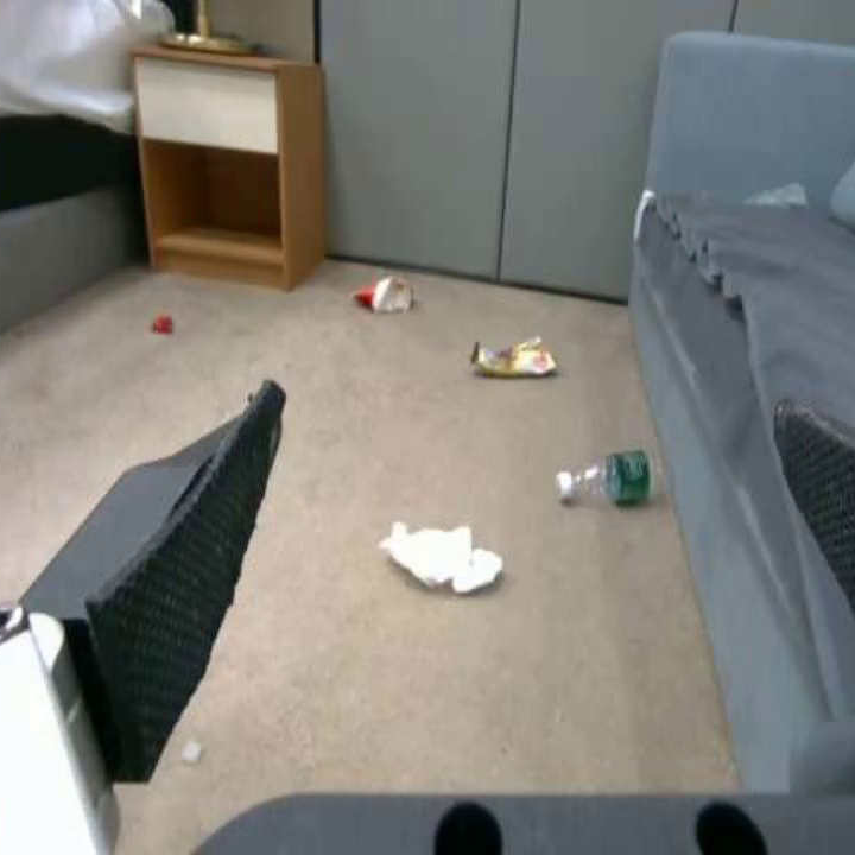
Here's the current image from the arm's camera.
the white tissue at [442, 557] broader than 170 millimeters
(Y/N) N
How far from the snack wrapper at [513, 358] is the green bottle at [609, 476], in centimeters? It comes to 43.3 centimeters.
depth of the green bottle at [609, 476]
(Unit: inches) It's roughly 35.1 inches from the lens.
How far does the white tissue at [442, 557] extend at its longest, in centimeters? Looks like 14.8 centimeters.
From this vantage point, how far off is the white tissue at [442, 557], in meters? Roughly 0.747 meters.
